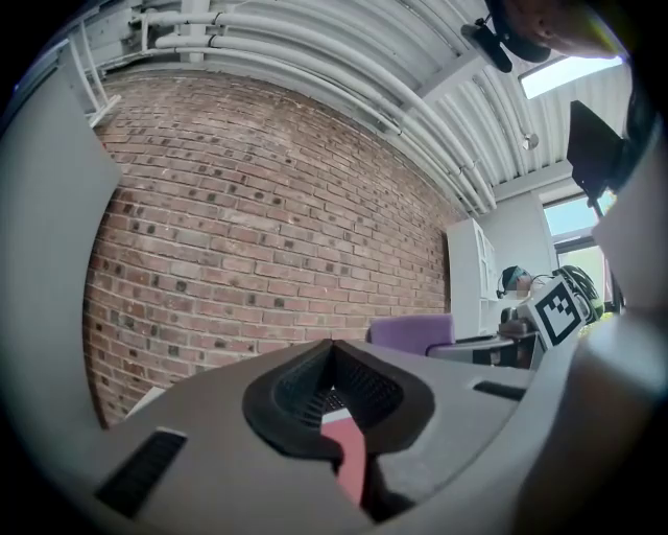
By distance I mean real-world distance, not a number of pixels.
Input: What's the as-the-crow-flies distance from the point at (415, 248) to the point at (458, 178)?
Output: 1.191 metres
Input: What's the as-the-crow-flies distance from the point at (251, 133) to the point at (325, 206)?
Output: 0.542 metres
Input: What's the as-the-crow-flies distance from the point at (286, 190) to the point at (384, 157)?
Output: 0.917 metres
Input: How far is the point at (286, 190) from me, looking through this camera?
Output: 0.653 metres
Input: Tell me the distance from the viewpoint to the point at (251, 133).
Output: 0.594 metres
